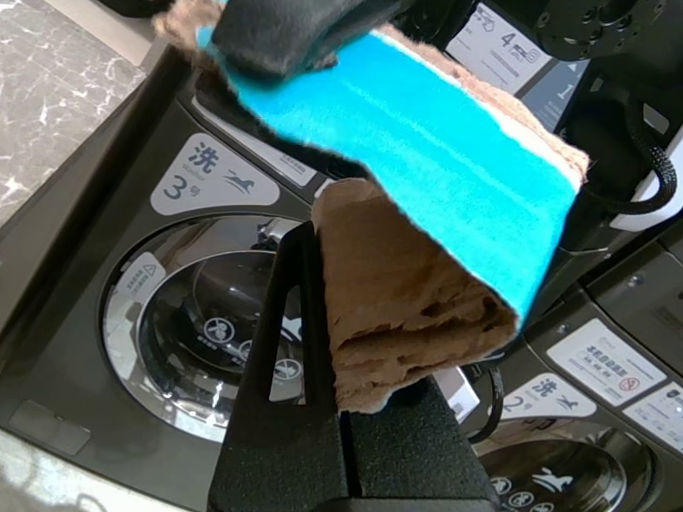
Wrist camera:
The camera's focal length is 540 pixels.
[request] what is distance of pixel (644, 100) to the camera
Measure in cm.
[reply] Close to 34 centimetres.
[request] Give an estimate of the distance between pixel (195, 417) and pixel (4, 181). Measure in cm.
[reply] ~69 centimetres
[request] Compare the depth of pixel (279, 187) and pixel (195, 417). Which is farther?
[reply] Pixel (195, 417), by depth.
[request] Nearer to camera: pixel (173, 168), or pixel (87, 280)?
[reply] Pixel (173, 168) is nearer the lens.
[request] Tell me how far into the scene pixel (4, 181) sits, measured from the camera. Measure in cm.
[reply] Close to 44 centimetres.
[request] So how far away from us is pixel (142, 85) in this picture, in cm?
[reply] The depth is 70 centimetres.
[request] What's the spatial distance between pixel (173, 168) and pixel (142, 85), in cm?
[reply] Roughly 12 centimetres.
